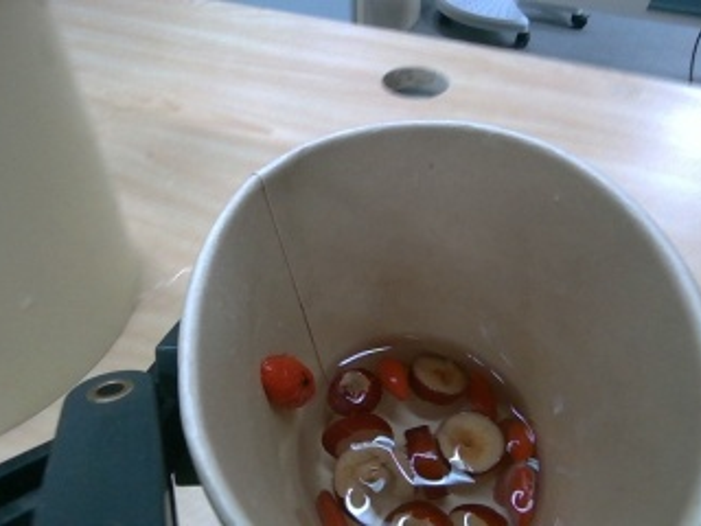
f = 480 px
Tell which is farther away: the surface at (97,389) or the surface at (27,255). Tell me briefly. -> My answer is the surface at (27,255).
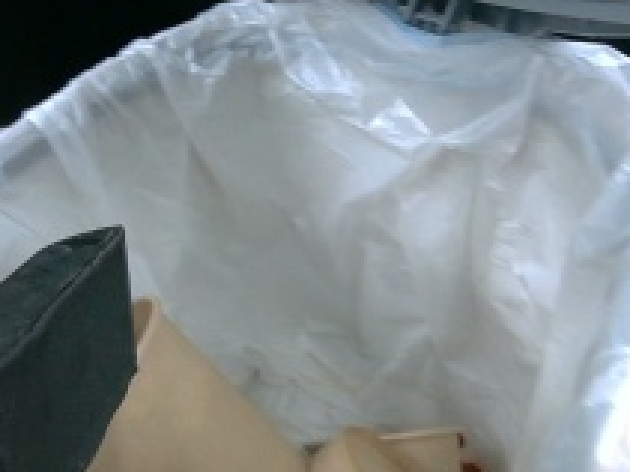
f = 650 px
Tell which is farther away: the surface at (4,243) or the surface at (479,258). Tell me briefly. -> My answer is the surface at (479,258).
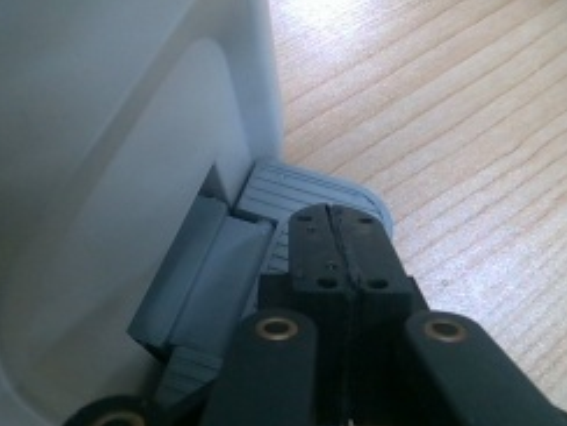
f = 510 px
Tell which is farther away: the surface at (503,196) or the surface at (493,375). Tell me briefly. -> My answer is the surface at (503,196).
